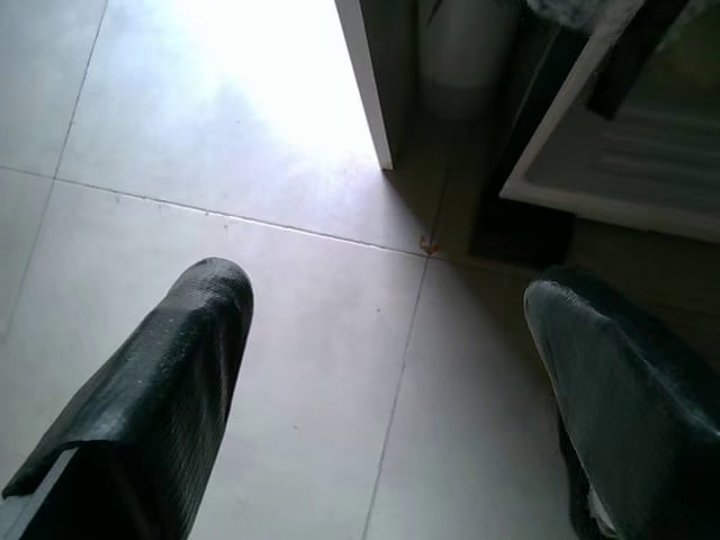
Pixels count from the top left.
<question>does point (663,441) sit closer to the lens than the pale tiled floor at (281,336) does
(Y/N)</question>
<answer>Y.</answer>
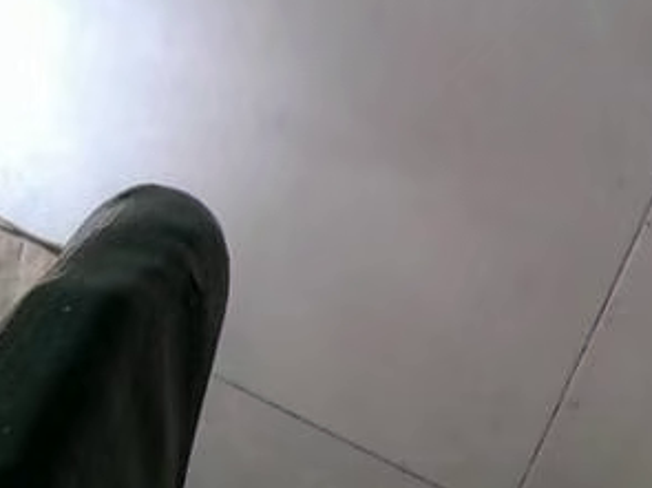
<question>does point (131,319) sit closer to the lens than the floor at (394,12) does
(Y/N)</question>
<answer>Y.</answer>
